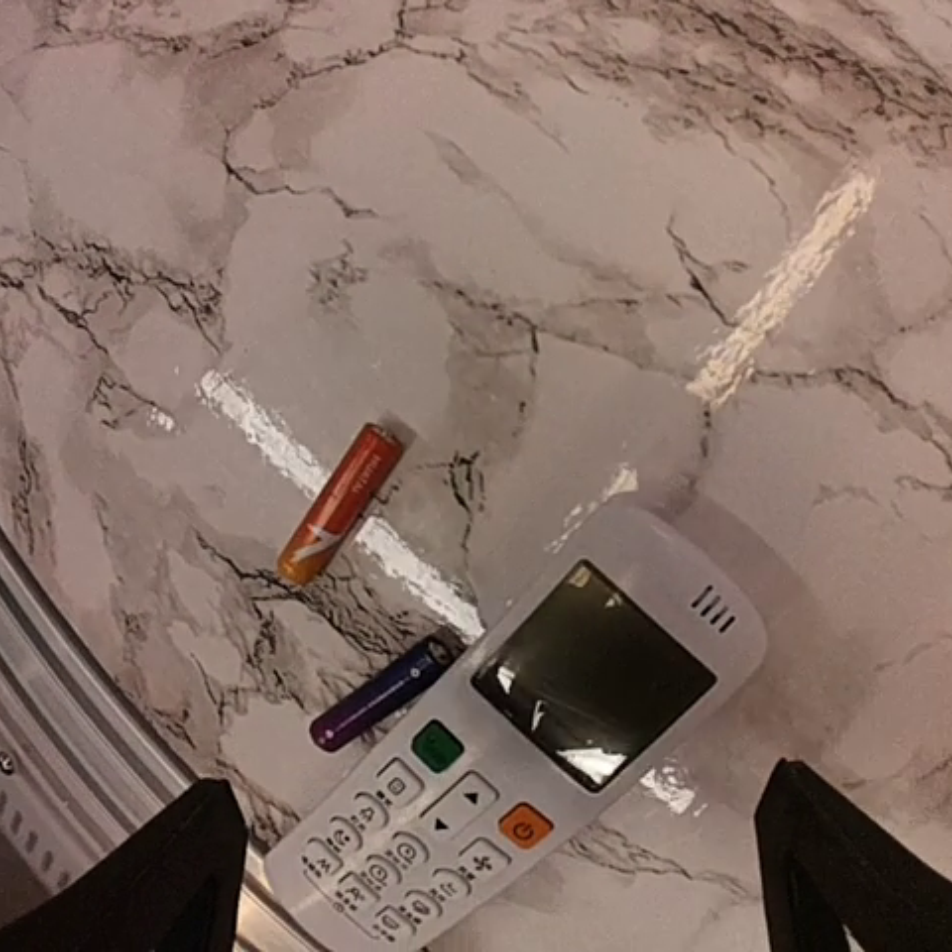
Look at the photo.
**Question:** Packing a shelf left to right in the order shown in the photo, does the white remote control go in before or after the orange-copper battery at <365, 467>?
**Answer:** after

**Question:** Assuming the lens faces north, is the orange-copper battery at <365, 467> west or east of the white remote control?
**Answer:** west

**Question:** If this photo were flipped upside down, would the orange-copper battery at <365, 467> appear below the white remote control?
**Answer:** yes

